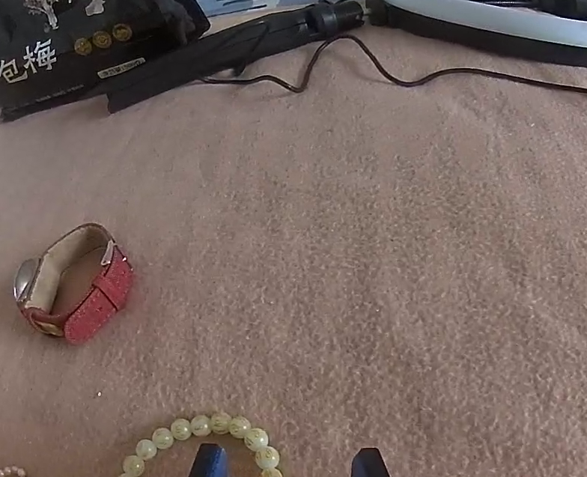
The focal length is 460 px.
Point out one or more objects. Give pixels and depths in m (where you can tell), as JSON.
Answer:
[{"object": "ring light", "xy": [511, 11]}, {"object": "watch", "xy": [73, 283], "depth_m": 0.214}]

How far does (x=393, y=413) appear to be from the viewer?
0.143m

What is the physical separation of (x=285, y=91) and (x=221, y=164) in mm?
79

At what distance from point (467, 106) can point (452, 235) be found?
4.25 inches

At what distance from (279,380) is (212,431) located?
31mm

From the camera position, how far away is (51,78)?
0.355 m

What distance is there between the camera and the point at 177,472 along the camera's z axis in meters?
0.142

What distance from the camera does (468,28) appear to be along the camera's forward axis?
0.295 metres

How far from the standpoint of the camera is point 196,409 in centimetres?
15.7

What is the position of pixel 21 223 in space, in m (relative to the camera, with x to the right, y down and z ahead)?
(-0.178, -0.018, 0.267)

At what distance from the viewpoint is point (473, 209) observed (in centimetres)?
19.8

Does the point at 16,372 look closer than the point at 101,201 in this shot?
Yes

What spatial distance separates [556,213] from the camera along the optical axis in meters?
0.189

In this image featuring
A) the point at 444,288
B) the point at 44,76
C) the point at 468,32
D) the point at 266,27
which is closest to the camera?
the point at 444,288

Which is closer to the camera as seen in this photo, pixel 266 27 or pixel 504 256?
pixel 504 256

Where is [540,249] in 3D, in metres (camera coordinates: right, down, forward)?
(0.105, 0.000, 0.177)

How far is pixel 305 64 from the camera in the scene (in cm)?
32.0

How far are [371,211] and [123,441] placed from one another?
0.472 feet
